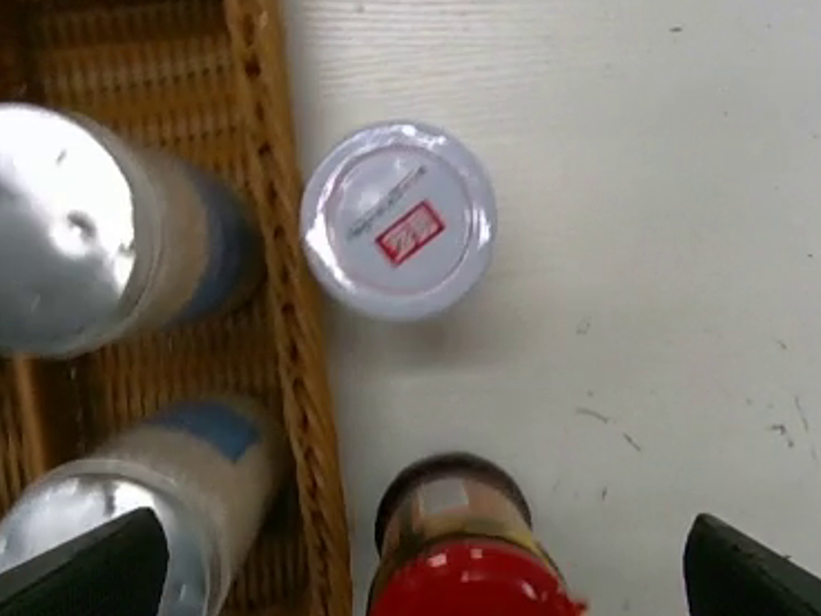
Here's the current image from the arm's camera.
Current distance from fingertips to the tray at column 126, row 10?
0.284 metres.

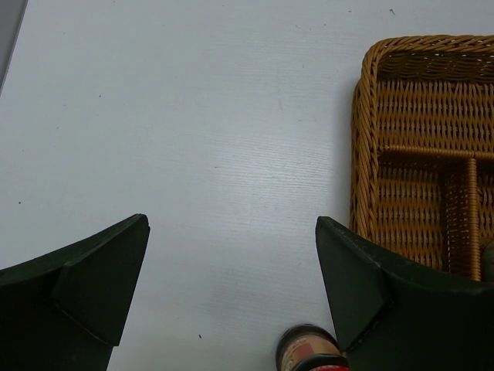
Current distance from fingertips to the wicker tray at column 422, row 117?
0.315 metres.

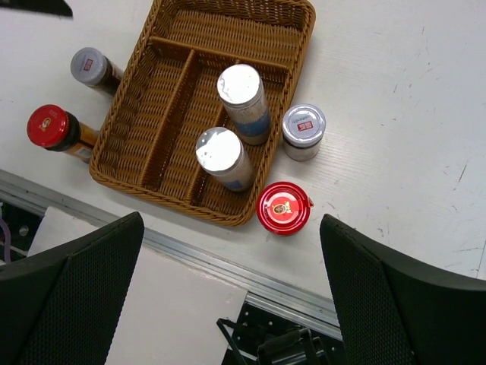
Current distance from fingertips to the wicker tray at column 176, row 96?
0.407 metres.

